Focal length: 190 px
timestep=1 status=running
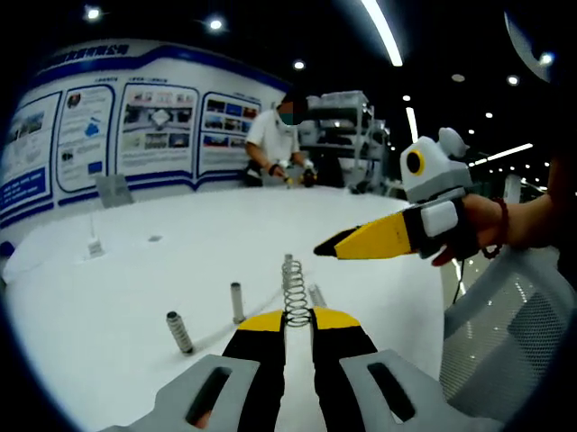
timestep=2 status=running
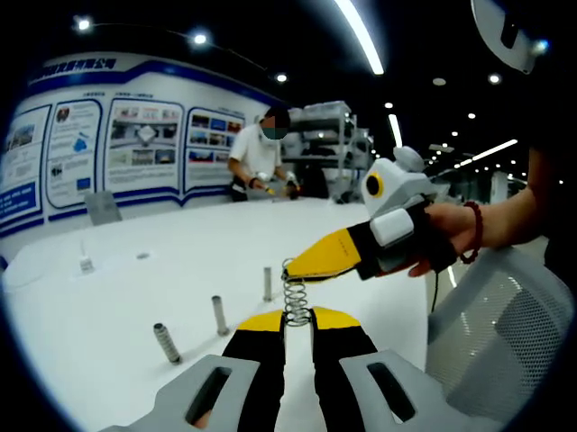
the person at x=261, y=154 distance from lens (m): 1.6
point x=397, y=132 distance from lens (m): 4.4
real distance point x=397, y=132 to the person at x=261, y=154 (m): 4.7
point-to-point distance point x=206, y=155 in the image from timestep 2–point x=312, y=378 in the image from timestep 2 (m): 2.6
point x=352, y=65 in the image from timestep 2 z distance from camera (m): 2.2
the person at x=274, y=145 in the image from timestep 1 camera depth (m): 1.5
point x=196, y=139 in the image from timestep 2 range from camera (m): 2.0
